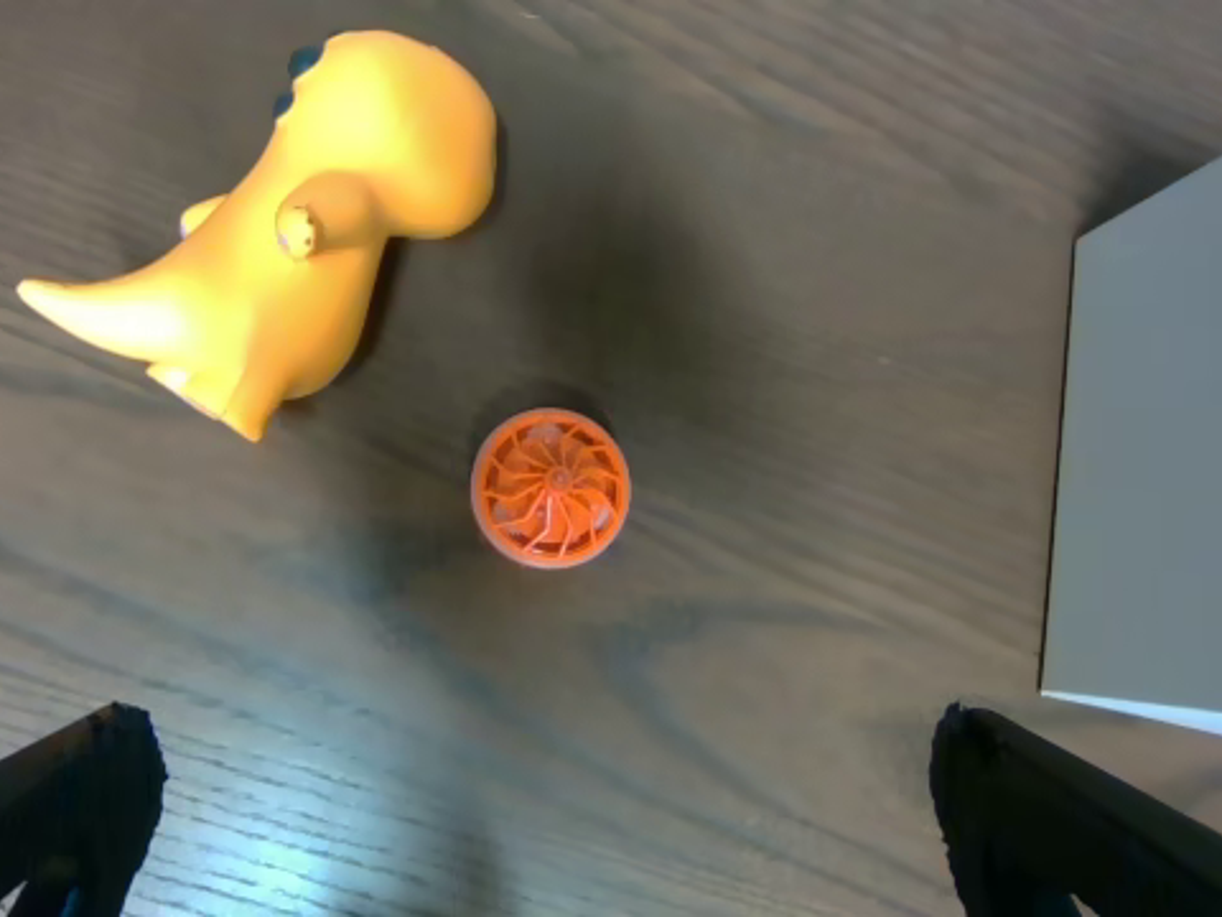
If this photo were flipped top-to-bottom, would the orange disc be to the right or left of the yellow dinosaur?
(a) left
(b) right
b
If this image had been mistakenly mirrored left-to-right, on which side of the yellow dinosaur would the orange disc appear, left or right?
(a) left
(b) right
a
